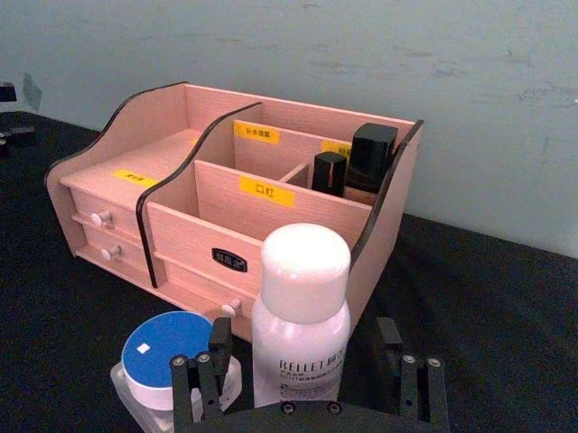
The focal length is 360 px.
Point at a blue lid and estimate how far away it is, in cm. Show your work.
Position in the image: (169, 334)
Edges: (132, 378), (196, 314)
Apparent size = sqrt((196 - 132)**2 + (378 - 314)**2) = 91 px
True size ~ 5.1 cm
Distance from the camera = focal length * true size / apparent size = 360 * 5.1 / 91 = 20.2 cm
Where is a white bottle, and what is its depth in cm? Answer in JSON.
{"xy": [300, 319], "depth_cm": 13.9}
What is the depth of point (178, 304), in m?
0.296
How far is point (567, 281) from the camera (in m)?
0.339
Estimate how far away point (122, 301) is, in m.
0.304
